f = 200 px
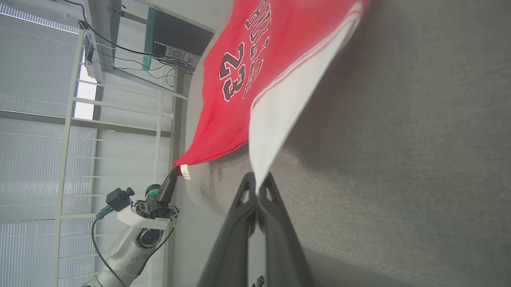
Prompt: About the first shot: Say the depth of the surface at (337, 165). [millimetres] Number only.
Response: 177

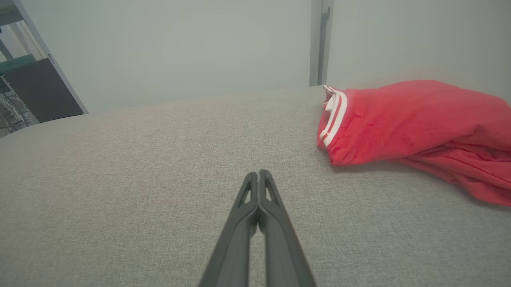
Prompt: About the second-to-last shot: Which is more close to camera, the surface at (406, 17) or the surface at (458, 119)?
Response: surface at (458, 119)

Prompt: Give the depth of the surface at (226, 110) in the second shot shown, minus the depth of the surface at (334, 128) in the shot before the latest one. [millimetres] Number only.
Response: 200

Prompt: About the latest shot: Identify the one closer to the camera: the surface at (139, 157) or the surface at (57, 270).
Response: surface at (57, 270)

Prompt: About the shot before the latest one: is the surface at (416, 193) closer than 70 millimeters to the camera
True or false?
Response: false

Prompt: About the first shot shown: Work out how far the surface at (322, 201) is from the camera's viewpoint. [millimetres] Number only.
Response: 195

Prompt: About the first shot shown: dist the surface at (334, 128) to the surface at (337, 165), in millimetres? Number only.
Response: 33

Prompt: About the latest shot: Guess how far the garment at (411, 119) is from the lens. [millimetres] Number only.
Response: 213

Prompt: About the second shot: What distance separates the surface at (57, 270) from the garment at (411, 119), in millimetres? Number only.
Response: 394

